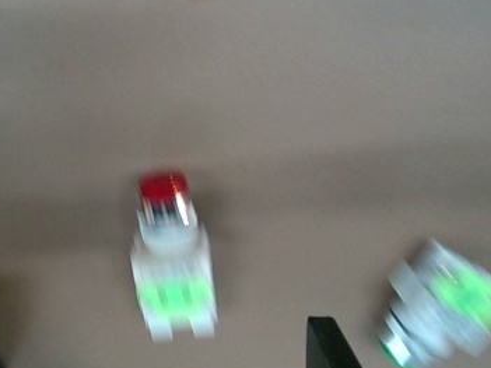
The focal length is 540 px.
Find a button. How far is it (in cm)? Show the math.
Pixel: (172, 266)
Edge pixels: (130, 261), (210, 251)
Span in pixels = √((210 − 130)² + (261 − 251)²) = 81 px
Physical span ≈ 3.9 cm
Distance from the camera = focal length × physical span ÷ span in pixels = 540 × 3.9 ÷ 81 = 26.0 cm
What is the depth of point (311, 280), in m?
0.290
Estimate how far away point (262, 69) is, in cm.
25.8
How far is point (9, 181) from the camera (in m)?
0.276
